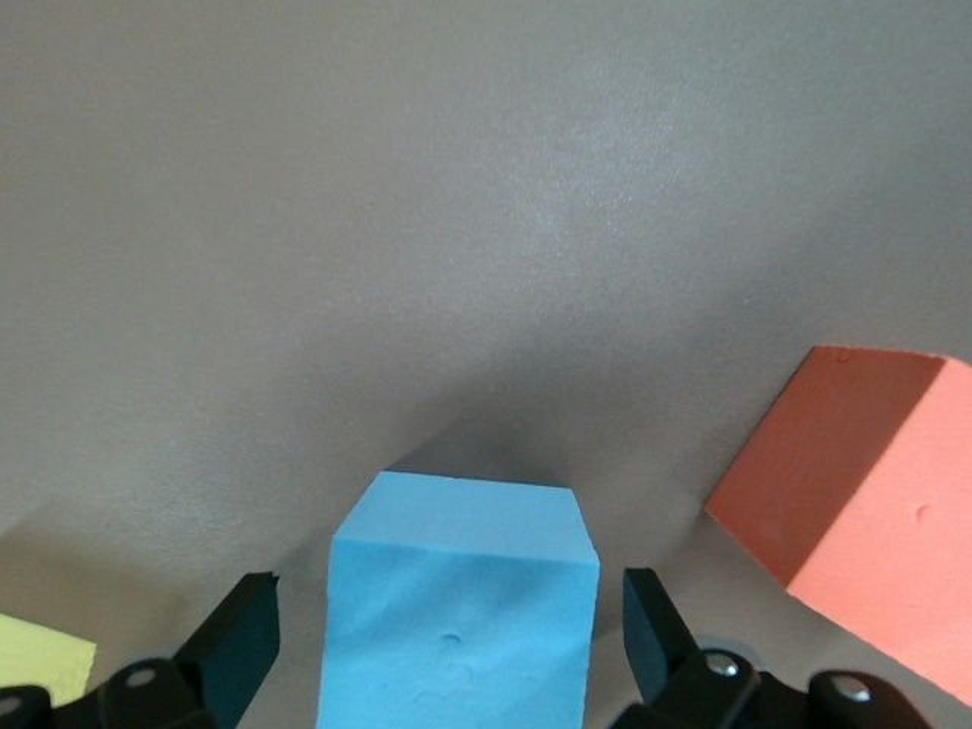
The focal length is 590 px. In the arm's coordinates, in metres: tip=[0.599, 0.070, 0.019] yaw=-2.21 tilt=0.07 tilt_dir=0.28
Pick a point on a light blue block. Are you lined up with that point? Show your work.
Light blue block: pixel (463, 580)
Spot straight below the gripper: (450, 580)
Gap right in the picture ≈ 0.007 m
Gap up in the picture ≈ 0.016 m
Picture right, in the arm's axes = (cos(yaw), sin(yaw)) = (cos(-2.21), sin(-2.21)) = (-0.597, -0.803)
Picture up, in the arm's axes = (-sin(yaw), cos(yaw)) = (0.803, -0.597)
Move = gap right · picture right + gap up · picture up = 0.007 · (-0.597, -0.803) + 0.016 · (0.803, -0.597) = (0.009, -0.015) m
Goal = tip + move = (0.599, 0.070) + (0.009, -0.015) = (0.608, 0.055) m
Distance to move = √(0.009² + (-0.015)²) = 0.017 m
Lined up (within 0.02 m)? 0.017 < 0.02, so yes
